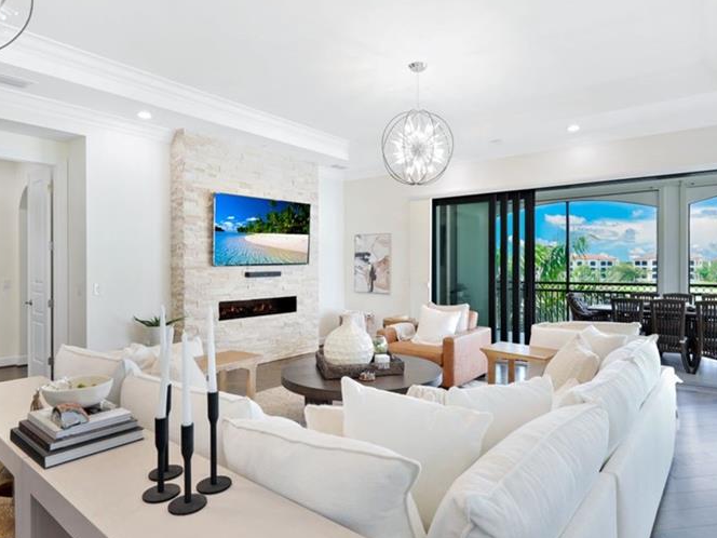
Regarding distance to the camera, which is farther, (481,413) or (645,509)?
(645,509)

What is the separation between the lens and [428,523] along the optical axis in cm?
123

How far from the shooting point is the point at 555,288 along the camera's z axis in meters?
8.60

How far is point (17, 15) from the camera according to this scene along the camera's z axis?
2055mm

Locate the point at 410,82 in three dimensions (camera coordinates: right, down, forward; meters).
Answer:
(0.49, -1.70, 4.25)

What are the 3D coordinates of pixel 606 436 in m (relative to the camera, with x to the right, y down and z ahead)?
(0.82, 0.55, 1.48)

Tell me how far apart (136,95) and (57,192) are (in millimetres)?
1561

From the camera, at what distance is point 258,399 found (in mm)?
4522

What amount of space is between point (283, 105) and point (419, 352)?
2992mm

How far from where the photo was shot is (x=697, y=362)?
5211 millimetres

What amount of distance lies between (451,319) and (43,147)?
464 cm

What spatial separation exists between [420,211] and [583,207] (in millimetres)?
3995

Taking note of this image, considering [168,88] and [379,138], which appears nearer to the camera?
[168,88]

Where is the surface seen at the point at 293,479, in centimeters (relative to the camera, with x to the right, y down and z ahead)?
(-15, 49, 110)

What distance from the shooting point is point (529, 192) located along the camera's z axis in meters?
6.21

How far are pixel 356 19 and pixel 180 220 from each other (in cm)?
318

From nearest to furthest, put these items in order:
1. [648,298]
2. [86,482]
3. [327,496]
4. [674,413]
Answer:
1. [327,496]
2. [86,482]
3. [674,413]
4. [648,298]

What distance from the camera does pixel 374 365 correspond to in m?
3.67

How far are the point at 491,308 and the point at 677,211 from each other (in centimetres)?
420

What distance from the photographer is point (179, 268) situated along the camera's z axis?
5.45 meters

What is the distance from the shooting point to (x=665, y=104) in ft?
14.4

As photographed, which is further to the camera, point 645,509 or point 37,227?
point 37,227

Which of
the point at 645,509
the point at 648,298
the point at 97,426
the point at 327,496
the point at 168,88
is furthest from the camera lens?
the point at 648,298
